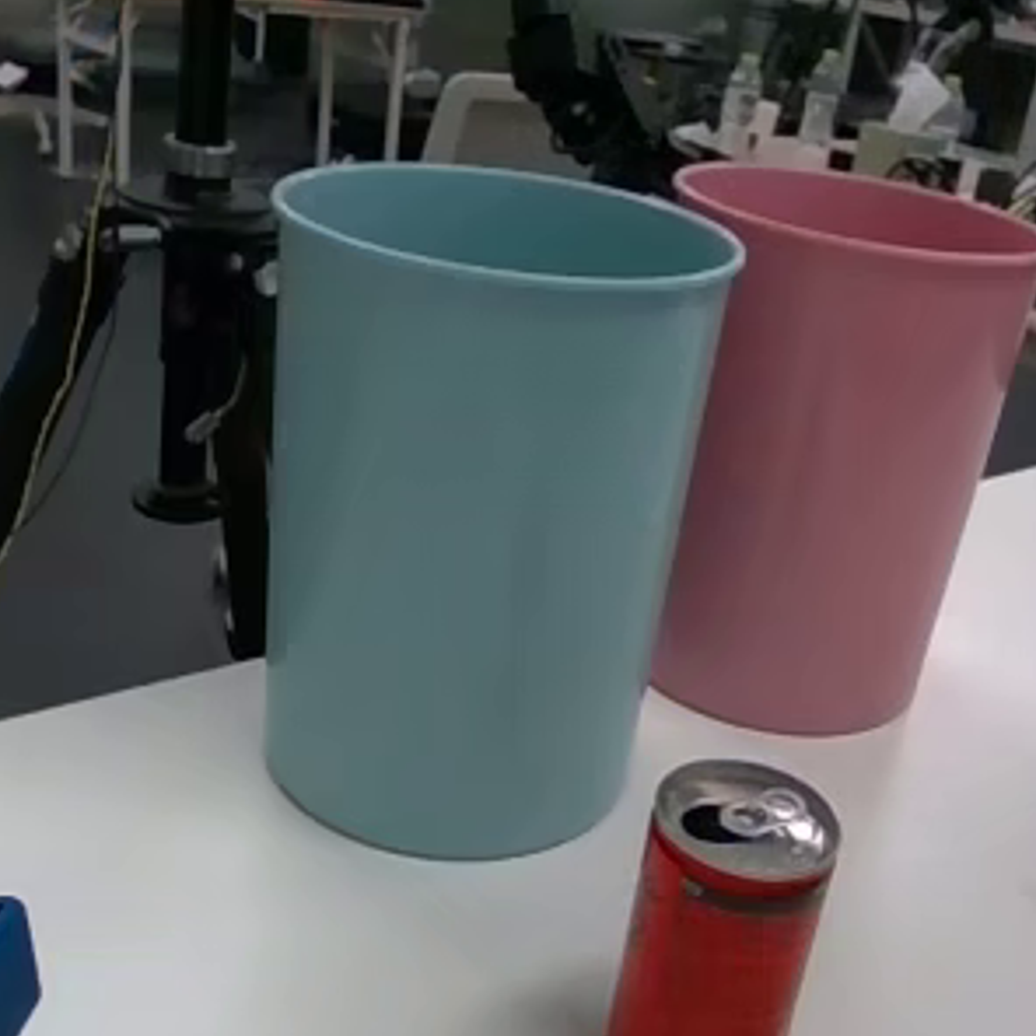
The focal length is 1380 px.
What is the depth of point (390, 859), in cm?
50.5
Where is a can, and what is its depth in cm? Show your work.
Position in the image: (726, 957)
Edges: (627, 936), (801, 973)
Span in pixels = sqrt((801 - 627)**2 + (973 - 936)**2) = 178 px
Physical span ~ 4.9 cm
Distance from the camera = focal length * physical span / span in pixels = 1380 * 4.9 / 178 = 38.0 cm
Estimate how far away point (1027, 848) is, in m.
0.56
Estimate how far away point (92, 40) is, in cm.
511.7
